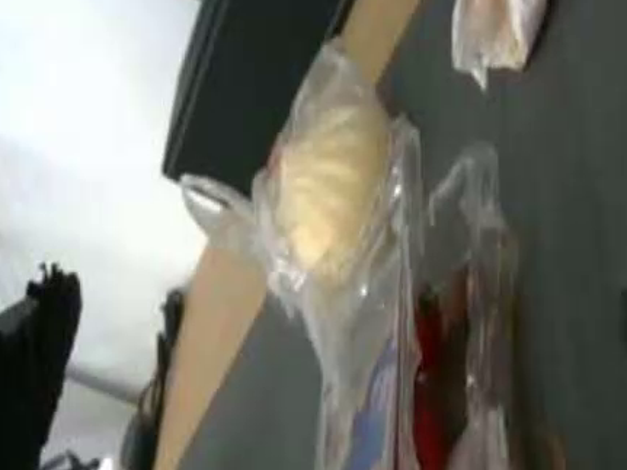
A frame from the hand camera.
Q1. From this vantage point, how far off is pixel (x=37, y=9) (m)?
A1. 0.721

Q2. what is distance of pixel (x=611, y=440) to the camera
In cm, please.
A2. 20.0

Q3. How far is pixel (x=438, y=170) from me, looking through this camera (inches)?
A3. 13.4

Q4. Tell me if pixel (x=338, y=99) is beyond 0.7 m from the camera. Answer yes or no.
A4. No.

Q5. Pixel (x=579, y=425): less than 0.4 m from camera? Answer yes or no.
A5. Yes.

